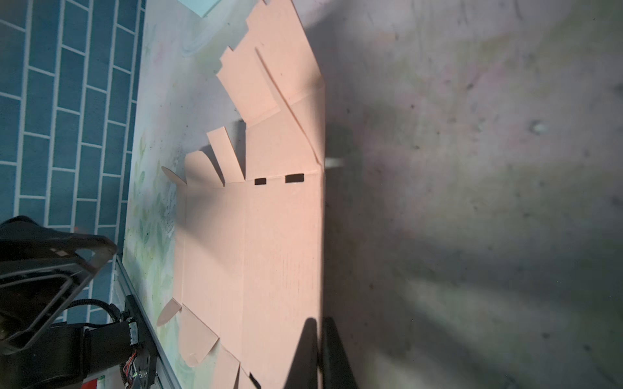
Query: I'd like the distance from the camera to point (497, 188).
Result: 8.6 cm
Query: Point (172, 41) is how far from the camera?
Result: 37.2 cm
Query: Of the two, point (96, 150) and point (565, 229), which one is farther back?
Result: Point (96, 150)
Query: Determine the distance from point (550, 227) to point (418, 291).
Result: 5.2 cm
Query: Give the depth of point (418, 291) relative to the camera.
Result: 10.2 cm
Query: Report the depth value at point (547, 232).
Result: 7.6 cm
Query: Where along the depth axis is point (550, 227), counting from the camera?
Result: 7.6 cm
